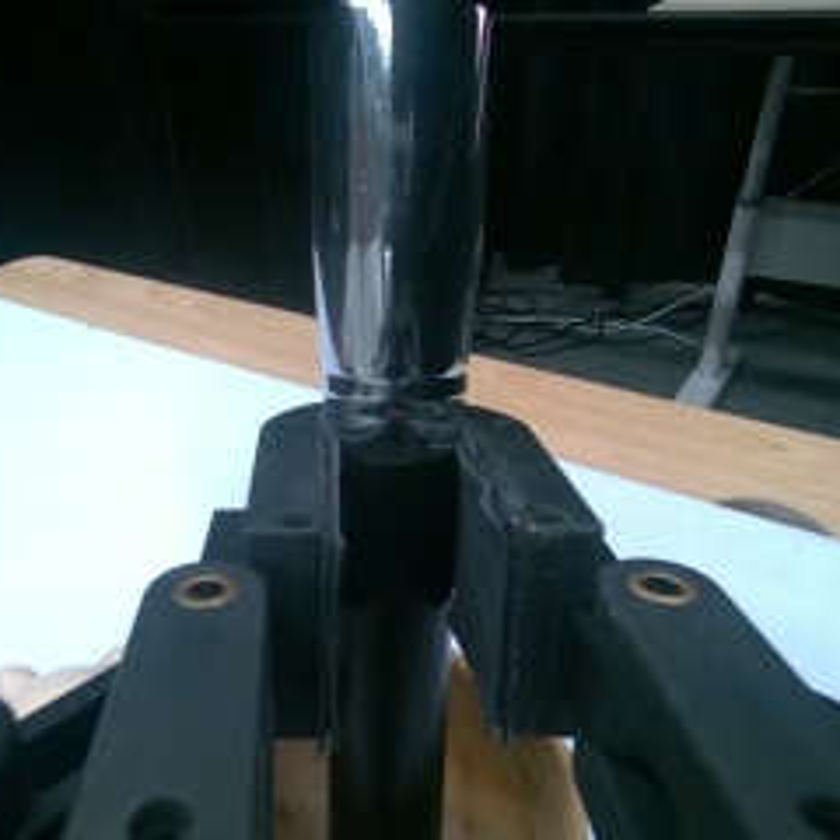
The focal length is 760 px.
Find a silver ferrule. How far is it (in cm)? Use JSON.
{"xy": [400, 50], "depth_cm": 7.6}
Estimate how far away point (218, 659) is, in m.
0.061
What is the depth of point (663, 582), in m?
0.072
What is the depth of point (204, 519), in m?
0.290
